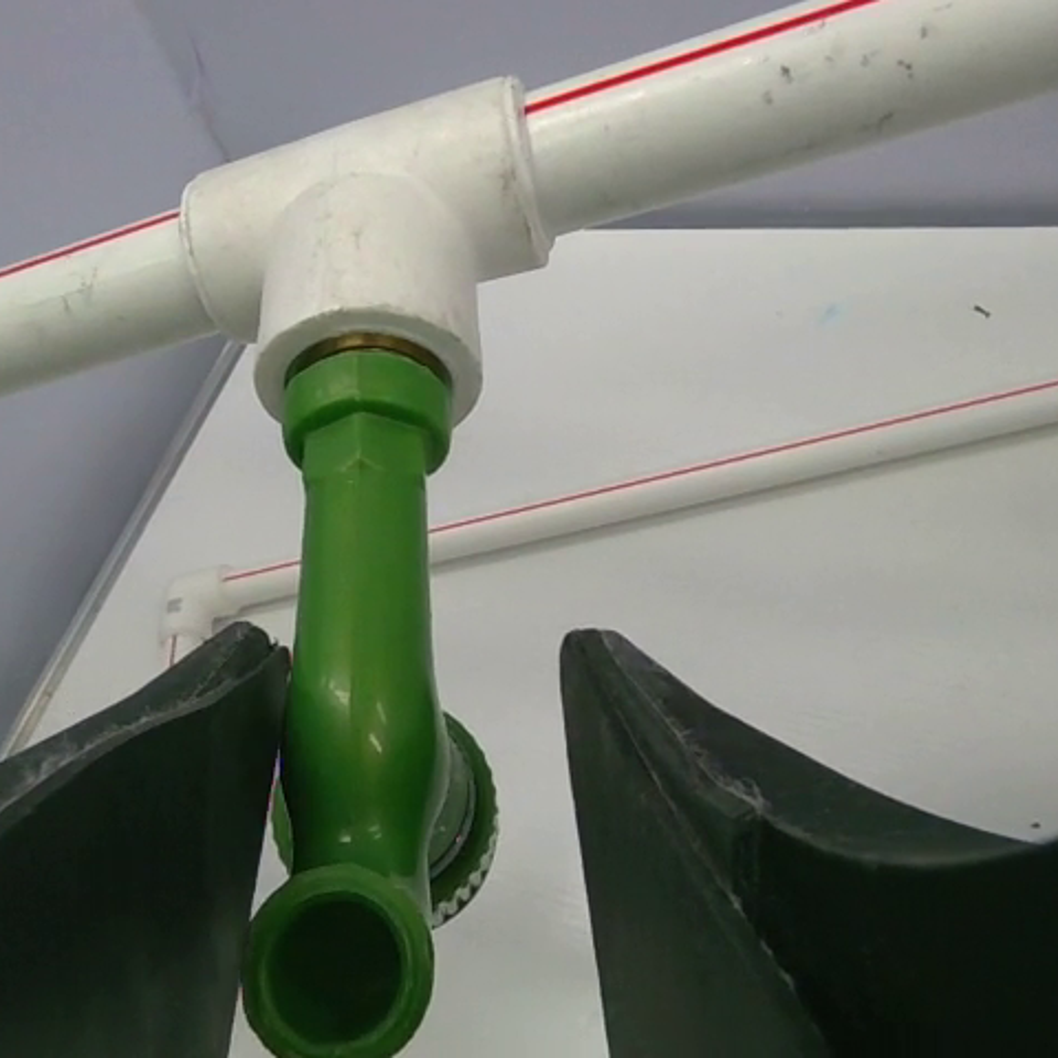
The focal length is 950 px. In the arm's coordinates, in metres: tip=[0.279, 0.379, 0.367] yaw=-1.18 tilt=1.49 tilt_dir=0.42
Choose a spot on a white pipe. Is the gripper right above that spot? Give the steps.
White pipe: at (823, 78)
Going straight down, the gripper lands at: (419, 640)
Error right in the picture ≈ 0.076 m
Error up in the picture ≈ 0.069 m
Picture right, in the arm's axes = (cos(yaw), sin(yaw)) = (cos(-1.18), sin(-1.18)) = (0.381, -0.925)
Picture up, in the arm's axes = (-sin(yaw), cos(yaw)) = (0.925, 0.381)
Move = error right · picture right + error up · picture up = 0.076 · (0.381, -0.925) + 0.069 · (0.925, 0.381) = (0.093, -0.044) m
Target = tip + move = (0.279, 0.379) + (0.093, -0.044) = (0.372, 0.335) m
Length of the move = √(0.093² + (-0.044)²) = 0.103 m
Lined up (within 0.02 m)? 0.103 ≥ 0.02, so no
